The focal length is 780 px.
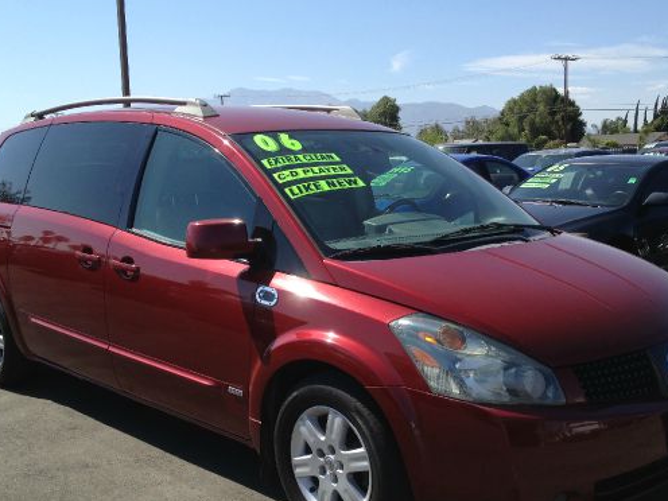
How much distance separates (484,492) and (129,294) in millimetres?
2053

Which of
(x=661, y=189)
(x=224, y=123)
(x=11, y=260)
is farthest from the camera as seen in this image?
(x=661, y=189)

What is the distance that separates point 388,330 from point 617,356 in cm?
85

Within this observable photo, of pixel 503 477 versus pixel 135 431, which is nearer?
pixel 503 477

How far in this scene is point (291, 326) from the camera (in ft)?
10.3

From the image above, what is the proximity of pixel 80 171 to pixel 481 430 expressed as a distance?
116 inches

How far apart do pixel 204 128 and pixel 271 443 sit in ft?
5.09

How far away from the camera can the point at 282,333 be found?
3.18 m

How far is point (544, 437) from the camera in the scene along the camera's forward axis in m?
2.61

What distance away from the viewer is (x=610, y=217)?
7728 millimetres

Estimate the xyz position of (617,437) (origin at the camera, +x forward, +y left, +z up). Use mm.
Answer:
(2699, -994, -654)

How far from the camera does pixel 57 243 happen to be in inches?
174

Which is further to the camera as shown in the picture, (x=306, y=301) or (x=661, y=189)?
(x=661, y=189)

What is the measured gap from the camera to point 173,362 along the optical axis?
3.72 m

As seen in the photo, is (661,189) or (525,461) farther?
(661,189)

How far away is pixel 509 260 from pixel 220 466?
1.83 metres

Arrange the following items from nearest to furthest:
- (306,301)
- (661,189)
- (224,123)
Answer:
(306,301), (224,123), (661,189)

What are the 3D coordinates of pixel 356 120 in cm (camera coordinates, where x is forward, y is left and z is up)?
(465, -13, 77)

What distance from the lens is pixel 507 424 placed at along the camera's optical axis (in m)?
2.62

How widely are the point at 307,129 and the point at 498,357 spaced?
1.78 m

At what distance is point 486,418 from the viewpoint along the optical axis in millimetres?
2629

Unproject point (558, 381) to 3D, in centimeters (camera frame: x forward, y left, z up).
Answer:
(269, -78, -46)

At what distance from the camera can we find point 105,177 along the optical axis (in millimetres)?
4327
